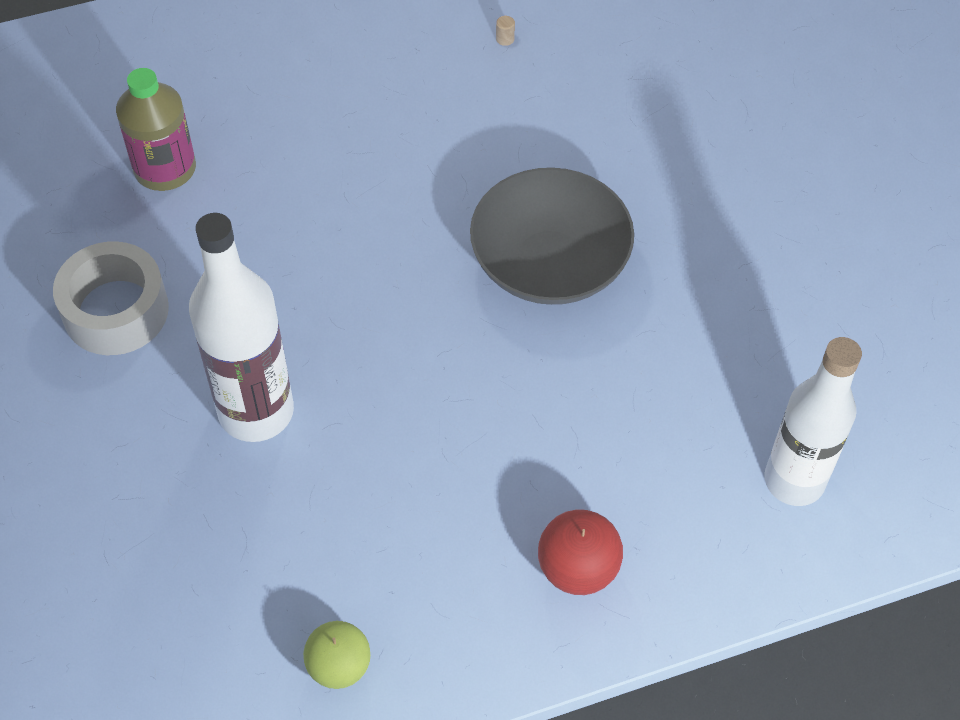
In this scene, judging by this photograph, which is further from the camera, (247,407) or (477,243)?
(477,243)

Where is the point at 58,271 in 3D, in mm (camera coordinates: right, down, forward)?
(-428, -90, 1575)

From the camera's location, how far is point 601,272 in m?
1.62

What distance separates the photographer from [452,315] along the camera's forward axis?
63.27 inches

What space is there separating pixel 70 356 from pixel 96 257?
0.10 metres

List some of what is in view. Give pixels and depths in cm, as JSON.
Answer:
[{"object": "cylinder", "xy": [505, 30], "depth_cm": 178.3}, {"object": "bottle", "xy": [239, 338], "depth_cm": 137.0}]

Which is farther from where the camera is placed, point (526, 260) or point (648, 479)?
point (526, 260)

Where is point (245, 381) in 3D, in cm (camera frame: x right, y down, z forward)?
(-21.6, 2.0, 143.0)

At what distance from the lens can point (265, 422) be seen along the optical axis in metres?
1.50

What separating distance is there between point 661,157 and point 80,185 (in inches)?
25.13

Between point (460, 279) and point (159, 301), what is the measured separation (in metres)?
0.31

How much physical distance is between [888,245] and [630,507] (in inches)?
16.82

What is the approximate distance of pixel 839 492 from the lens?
1502mm

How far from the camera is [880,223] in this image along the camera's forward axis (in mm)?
1673

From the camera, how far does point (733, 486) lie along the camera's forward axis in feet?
4.94

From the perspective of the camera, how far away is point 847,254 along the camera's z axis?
5.418ft

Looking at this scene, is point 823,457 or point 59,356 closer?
point 823,457

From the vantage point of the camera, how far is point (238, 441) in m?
1.53
